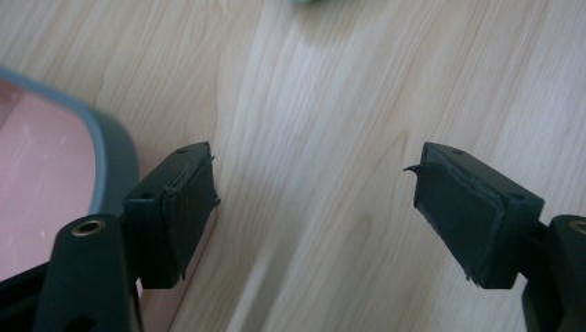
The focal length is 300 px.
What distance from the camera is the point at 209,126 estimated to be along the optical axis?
0.650 feet

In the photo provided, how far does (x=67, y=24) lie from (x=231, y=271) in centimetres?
27.3

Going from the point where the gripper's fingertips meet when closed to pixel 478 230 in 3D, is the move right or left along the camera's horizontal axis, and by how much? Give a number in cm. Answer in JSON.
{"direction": "right", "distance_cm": 3.7}

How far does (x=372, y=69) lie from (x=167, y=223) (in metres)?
0.143

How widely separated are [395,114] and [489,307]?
10.2 cm

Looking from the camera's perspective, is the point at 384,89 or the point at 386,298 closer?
the point at 386,298

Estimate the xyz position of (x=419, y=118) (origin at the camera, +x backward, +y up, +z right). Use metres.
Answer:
(-0.160, 0.026, 0.067)

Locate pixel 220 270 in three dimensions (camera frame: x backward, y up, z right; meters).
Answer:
(-0.176, -0.061, -0.043)

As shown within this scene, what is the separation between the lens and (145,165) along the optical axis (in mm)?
209

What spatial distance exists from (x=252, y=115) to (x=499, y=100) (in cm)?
13.6

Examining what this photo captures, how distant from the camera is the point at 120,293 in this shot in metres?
0.053

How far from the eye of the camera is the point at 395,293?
5.78 inches

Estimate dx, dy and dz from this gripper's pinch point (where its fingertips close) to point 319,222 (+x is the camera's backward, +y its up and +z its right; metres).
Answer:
(-0.053, -0.029, 0.005)

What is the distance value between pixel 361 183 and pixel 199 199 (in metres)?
0.095

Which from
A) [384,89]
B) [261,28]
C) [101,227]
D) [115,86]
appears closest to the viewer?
[101,227]

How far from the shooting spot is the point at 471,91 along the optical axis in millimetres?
154

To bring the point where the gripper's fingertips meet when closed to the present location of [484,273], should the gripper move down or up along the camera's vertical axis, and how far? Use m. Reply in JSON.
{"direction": "down", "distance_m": 0.024}

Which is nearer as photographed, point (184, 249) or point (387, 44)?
point (184, 249)

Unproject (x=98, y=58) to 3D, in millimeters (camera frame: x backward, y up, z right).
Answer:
(-247, 89, -162)

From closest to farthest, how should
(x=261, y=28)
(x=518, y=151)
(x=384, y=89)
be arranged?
1. (x=518, y=151)
2. (x=384, y=89)
3. (x=261, y=28)

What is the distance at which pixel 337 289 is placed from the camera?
0.508 feet

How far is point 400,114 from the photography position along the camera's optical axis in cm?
16.3

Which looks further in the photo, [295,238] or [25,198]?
[25,198]

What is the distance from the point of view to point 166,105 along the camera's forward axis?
213 mm

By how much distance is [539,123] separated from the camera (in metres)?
0.143

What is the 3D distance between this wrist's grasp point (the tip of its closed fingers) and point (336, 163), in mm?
58
